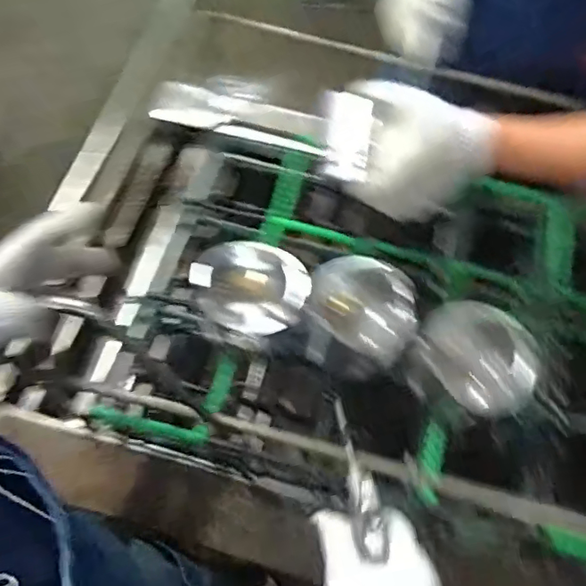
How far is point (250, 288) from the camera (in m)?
0.587
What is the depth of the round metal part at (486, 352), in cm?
60.1
